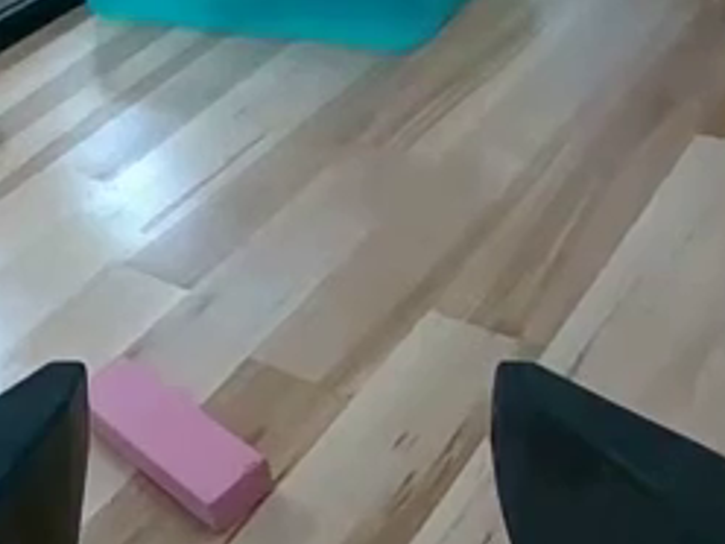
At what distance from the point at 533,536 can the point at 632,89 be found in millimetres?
383

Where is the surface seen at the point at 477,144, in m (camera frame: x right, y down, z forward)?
(0.049, -0.056, 0.428)

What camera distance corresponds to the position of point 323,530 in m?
0.28

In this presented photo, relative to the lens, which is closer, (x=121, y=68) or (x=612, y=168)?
(x=612, y=168)

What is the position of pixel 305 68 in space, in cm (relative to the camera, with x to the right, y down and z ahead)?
(-3.2, -10.9, 50.7)

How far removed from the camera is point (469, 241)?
375mm

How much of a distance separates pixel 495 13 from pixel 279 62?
121 millimetres

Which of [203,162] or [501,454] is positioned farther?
[203,162]

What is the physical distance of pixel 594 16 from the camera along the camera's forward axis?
51.2 centimetres

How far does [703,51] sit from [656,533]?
43.1 cm

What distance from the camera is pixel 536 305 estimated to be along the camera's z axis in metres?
0.34

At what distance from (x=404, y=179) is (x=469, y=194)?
30 millimetres

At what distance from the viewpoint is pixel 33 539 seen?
3.14 inches

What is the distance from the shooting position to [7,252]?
0.40 meters

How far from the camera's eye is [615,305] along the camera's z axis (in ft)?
1.11

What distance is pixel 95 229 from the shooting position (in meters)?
0.41

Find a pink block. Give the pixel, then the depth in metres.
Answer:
[182, 440], 0.288 metres
